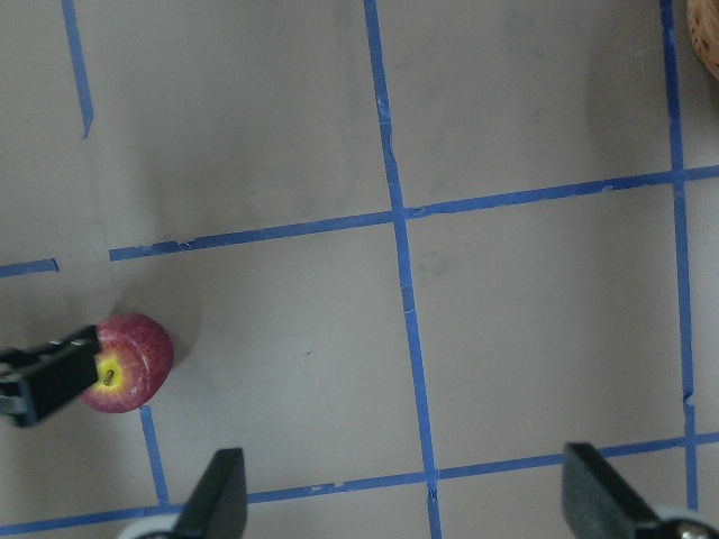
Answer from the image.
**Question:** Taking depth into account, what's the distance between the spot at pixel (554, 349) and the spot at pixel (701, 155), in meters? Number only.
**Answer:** 0.203

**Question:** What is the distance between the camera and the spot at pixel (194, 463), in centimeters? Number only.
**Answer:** 47.5

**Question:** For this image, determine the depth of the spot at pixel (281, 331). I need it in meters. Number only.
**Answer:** 0.457

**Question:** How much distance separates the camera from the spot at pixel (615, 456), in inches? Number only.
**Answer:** 18.6

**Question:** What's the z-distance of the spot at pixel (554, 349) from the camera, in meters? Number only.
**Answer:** 0.459

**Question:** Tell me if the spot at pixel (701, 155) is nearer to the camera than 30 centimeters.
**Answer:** no

